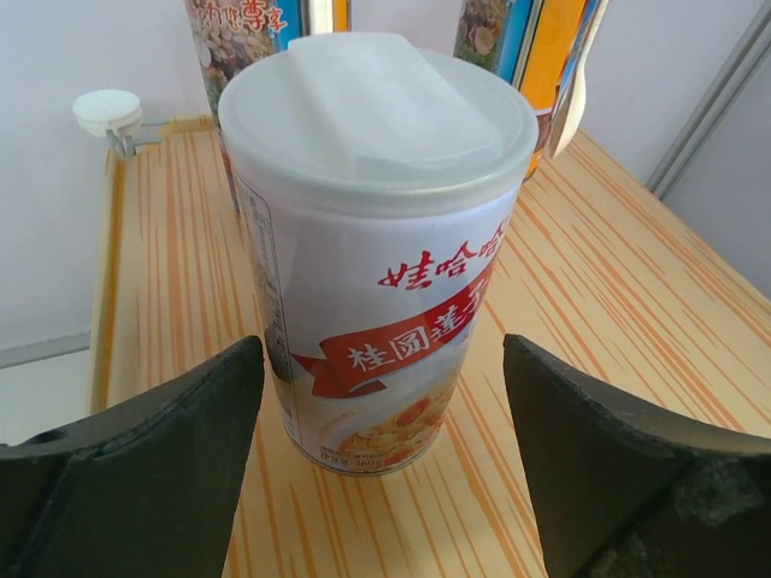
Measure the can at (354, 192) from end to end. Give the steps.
Physical size ≈ 11.2 cm
Endpoints: (282, 411), (405, 40)
Size in the image = √((405 − 282)² + (411 − 40)²) = 391 px
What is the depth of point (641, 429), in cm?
7.4
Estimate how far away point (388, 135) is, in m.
0.09
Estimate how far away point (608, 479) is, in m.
0.08
